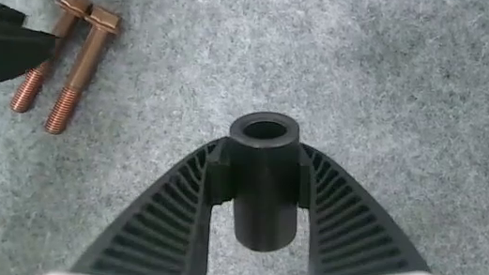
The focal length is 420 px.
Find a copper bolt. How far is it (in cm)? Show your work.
Pixel: (106, 22)
Endpoints: (45, 127), (109, 12)
Span in the image = √((109 - 45)² + (127 - 12)²) = 132 px
Physical span ≈ 7.3 cm
Depth = focal length × physical span / span in the image = 420 × 7.3 / 132 = 23.2 cm
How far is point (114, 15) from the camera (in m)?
0.230
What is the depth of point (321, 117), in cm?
21.9
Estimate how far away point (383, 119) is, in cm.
21.4
